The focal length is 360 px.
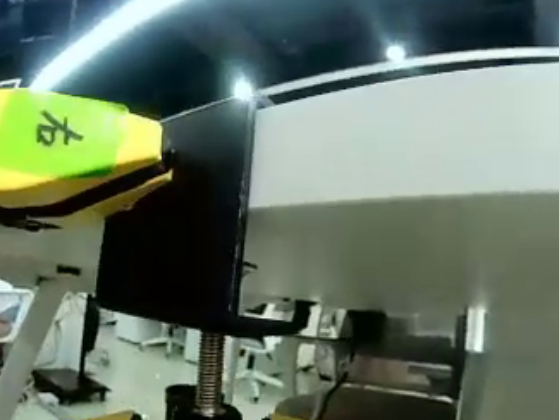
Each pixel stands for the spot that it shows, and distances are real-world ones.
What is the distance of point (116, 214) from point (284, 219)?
0.154ft

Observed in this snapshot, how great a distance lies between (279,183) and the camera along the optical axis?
7.3 cm

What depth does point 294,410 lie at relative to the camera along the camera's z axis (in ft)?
2.719

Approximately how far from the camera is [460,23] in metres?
2.511

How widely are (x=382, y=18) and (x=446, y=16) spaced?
55.6 cm

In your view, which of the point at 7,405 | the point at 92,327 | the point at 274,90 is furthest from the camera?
the point at 274,90

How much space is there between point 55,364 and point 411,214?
2424 millimetres

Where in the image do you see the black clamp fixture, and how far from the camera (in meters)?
(193,231), 0.078 meters

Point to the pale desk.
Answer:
[534,154]

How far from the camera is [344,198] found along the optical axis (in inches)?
2.59

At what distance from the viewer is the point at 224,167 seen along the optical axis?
0.078m

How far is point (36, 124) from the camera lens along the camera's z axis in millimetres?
64

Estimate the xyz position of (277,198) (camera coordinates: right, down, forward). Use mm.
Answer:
(0, -2, 73)

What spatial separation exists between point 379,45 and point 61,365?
3.526 m

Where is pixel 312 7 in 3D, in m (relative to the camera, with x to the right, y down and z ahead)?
(0.336, -1.644, 2.647)

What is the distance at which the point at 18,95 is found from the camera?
0.062 metres

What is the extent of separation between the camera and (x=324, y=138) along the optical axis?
70 millimetres

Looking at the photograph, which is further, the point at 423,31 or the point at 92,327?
the point at 423,31

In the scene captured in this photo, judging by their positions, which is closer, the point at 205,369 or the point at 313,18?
the point at 205,369
